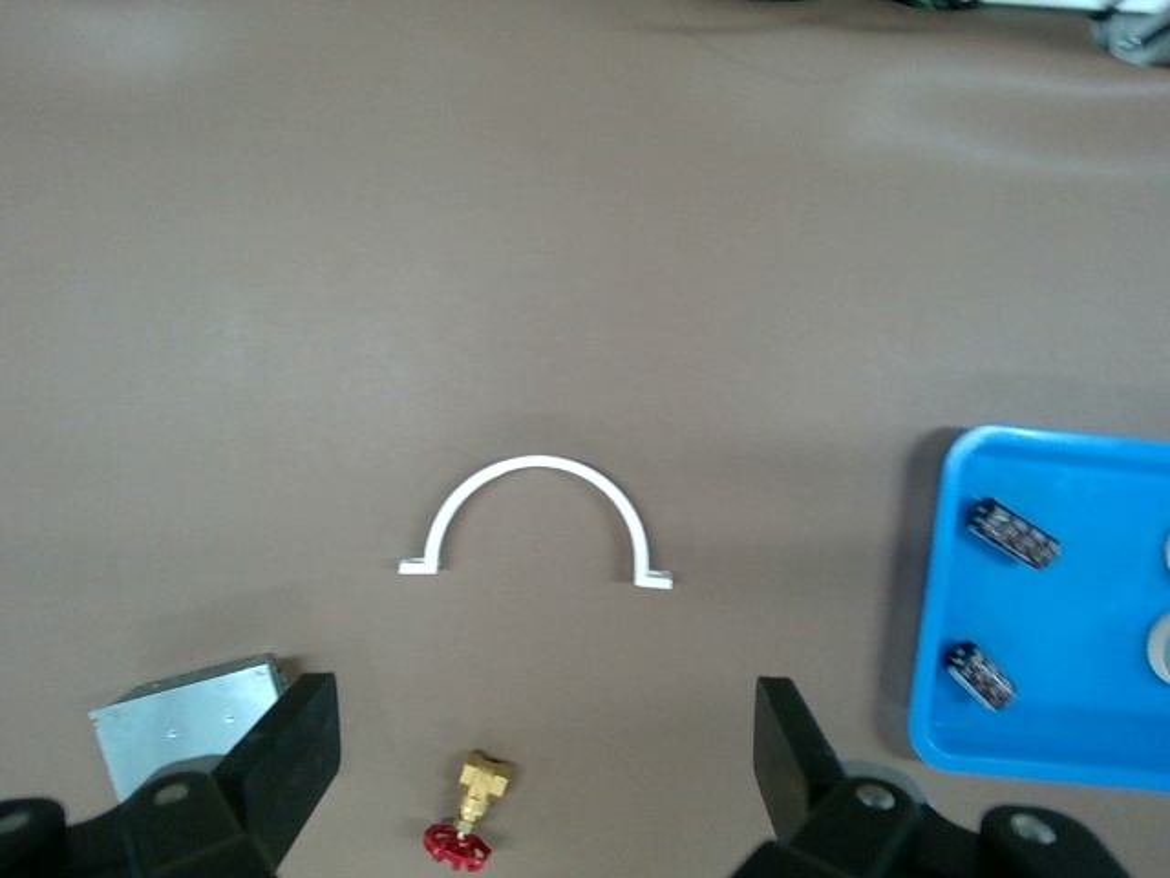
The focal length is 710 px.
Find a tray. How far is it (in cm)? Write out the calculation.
Position in the image: (1066, 626)
Endpoints: (1037, 777), (1068, 435)
Size in the image = √((1068 − 1037)² + (777 − 435)²) = 343 px
Physical size ≈ 25.9 cm
Distance from the camera = focal length × physical size ÷ size in the image = 710 × 25.9 ÷ 343 = 53.6 cm
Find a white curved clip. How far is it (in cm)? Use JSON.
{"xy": [425, 566], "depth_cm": 51.3}
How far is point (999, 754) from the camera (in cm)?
53.4
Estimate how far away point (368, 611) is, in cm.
53.9
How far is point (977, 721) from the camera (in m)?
0.554
